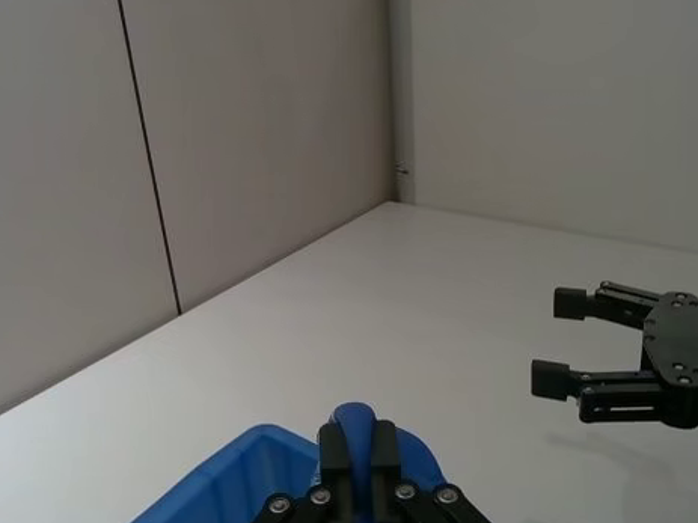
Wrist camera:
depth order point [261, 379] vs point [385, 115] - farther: point [385, 115]
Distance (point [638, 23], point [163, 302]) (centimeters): 59.4
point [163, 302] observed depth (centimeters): 61.1
